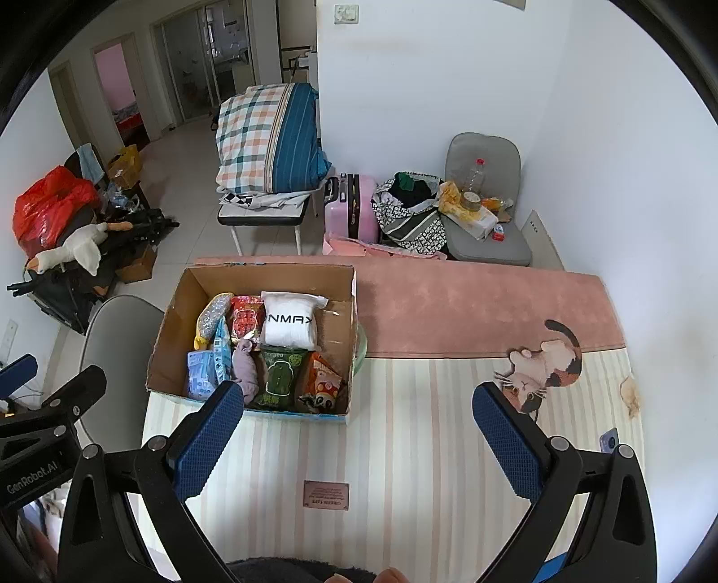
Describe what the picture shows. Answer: Two black gripper arms with blue pads reach over a striped table holding a cardboard box of packets, in a room with chairs, bags and bedding in the background.
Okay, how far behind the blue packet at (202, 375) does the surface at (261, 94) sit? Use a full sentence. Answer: The depth offset of the surface at (261, 94) relative to the blue packet at (202, 375) is 55.3 cm.
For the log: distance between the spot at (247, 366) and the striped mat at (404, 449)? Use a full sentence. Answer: The direct distance between the spot at (247, 366) and the striped mat at (404, 449) works out to 30.2 cm.
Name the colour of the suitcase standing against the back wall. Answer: Pink
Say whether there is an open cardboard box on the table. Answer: Yes, an open cardboard box is on the table.
